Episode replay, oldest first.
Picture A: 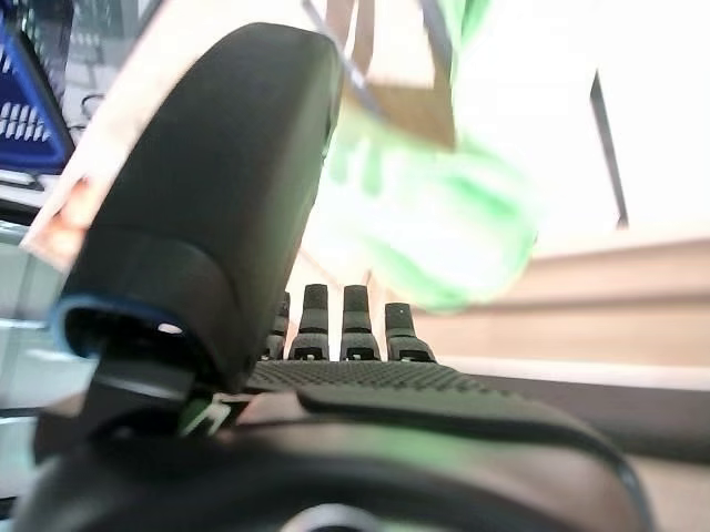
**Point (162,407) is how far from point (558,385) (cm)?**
33.1

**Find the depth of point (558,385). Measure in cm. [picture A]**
28.5

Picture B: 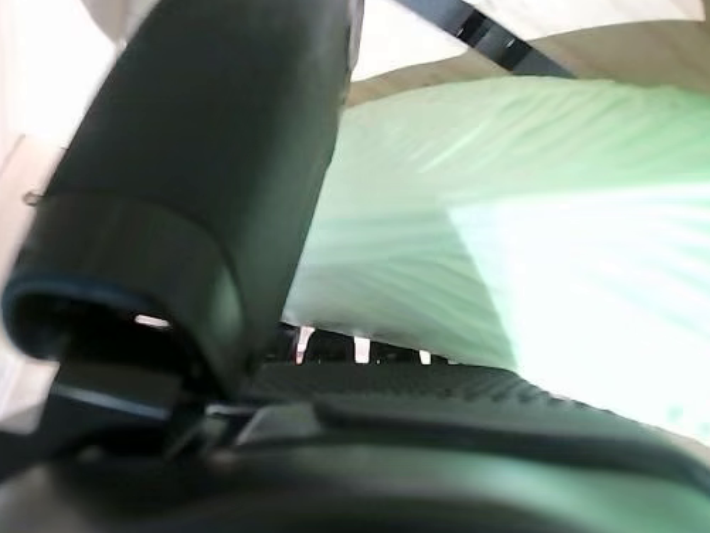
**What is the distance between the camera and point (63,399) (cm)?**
5.1

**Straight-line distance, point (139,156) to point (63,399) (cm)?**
3.1

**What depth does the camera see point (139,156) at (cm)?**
5.5

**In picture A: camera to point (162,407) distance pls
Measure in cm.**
5.5

